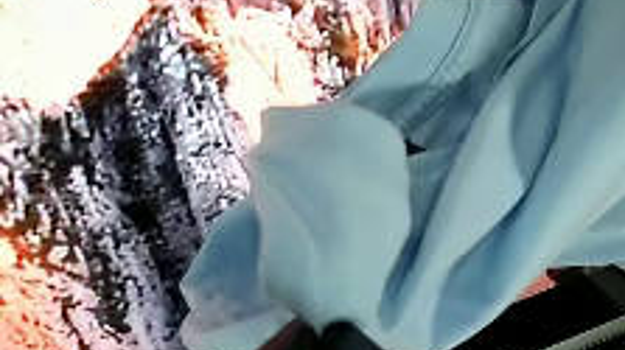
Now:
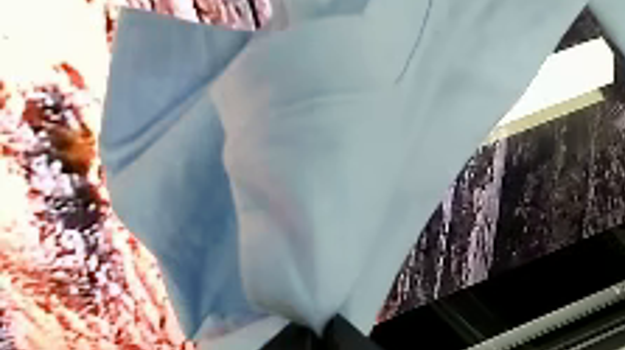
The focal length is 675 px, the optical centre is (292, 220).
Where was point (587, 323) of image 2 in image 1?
out of view
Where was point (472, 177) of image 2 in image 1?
hidden
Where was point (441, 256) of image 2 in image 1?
hidden
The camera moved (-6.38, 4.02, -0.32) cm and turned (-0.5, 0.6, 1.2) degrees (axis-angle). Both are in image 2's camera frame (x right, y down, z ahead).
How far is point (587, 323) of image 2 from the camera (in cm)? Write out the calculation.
In image 1: out of view, so can't triangulate
Depth ~ 41.2 cm
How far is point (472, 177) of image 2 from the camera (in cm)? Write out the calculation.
In image 1: hidden, so can't triangulate
Depth ~ 33.5 cm
